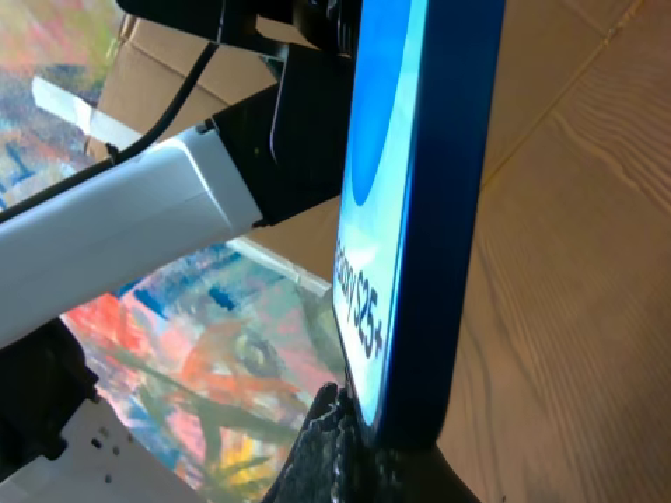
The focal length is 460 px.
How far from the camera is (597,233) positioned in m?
0.443

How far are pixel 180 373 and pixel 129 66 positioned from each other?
2.198 ft

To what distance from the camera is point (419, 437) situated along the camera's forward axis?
57 millimetres

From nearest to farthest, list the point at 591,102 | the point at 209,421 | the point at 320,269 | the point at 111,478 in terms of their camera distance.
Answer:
the point at 111,478, the point at 591,102, the point at 320,269, the point at 209,421

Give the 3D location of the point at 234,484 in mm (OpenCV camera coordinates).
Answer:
(-276, 639, 1252)

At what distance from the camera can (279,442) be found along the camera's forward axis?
1.143m

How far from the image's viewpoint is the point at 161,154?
0.667ft

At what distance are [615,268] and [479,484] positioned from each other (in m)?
0.234

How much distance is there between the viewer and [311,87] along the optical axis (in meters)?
0.187

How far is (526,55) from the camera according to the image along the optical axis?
643mm

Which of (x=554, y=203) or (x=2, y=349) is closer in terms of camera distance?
(x=2, y=349)

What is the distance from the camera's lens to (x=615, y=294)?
384 mm

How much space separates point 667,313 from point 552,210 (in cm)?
22.2

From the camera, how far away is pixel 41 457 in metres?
0.260

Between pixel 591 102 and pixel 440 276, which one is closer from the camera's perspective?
pixel 440 276

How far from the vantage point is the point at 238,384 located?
1.062 m

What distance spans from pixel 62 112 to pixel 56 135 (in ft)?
0.150

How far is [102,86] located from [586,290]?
0.781 metres

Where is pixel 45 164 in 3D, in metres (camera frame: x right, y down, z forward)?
(-0.536, -0.161, 0.850)

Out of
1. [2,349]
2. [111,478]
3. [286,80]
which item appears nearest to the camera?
[286,80]

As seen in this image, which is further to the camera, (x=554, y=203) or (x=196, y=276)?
(x=196, y=276)

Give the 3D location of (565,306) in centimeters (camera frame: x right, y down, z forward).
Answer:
(22.3, 5.3, 43.3)

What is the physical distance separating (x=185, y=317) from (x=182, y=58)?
0.524m
